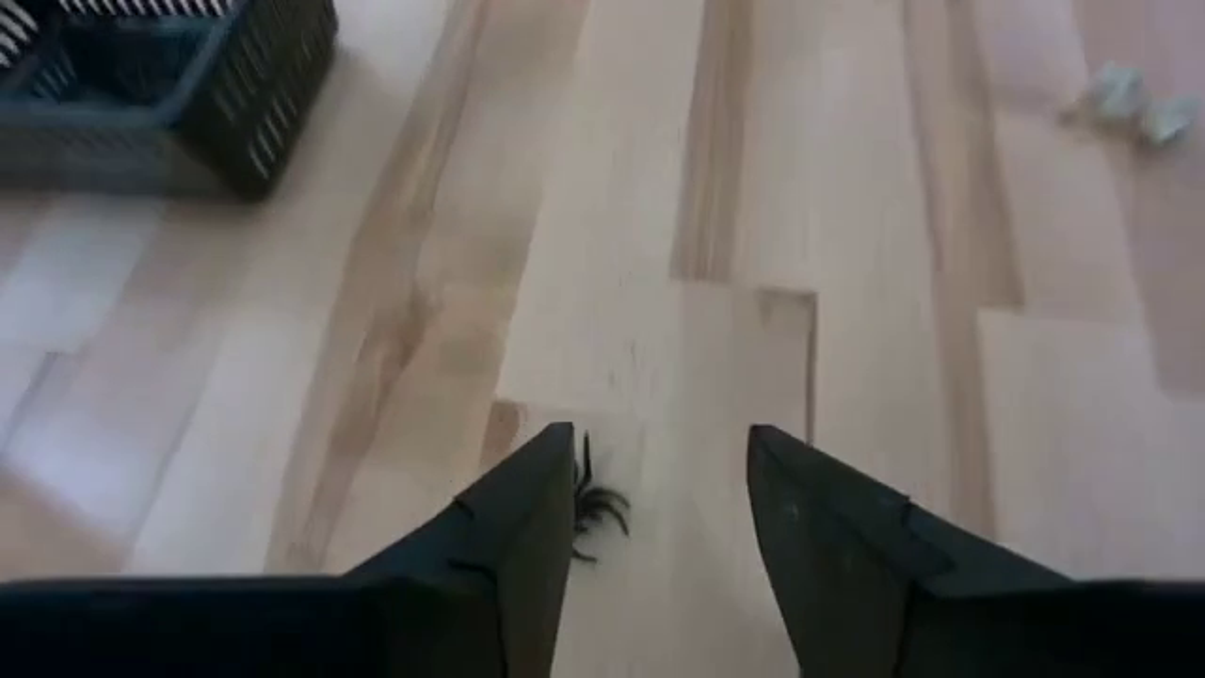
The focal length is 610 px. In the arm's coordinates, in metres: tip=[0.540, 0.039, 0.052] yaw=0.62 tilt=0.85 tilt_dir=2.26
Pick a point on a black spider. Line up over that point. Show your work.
Black spider: at (599, 501)
Going straight down, the gripper lands at: (664, 514)
Error right in the picture ~ -0.016 m
Error up in the picture ~ 0.003 m
Picture right, in the arm's axes = (cos(yaw), sin(yaw)) = (cos(0.62), sin(0.62)) = (0.814, 0.581)
Picture up, in the arm's axes = (-sin(yaw), cos(yaw)) = (-0.581, 0.814)
Move = error right * picture right + error up * picture up = -0.016 * (0.814, 0.581) + 0.003 * (-0.581, 0.814) = (-0.015, -0.007) m
Goal = tip + move = (0.540, 0.039) + (-0.015, -0.007) = (0.525, 0.032) m
Length of the move = sqrt((-0.015)**2 + (-0.007)**2) = 0.017 m
Already lined up (within 0.02 m)? 0.017 < 0.02, so yes
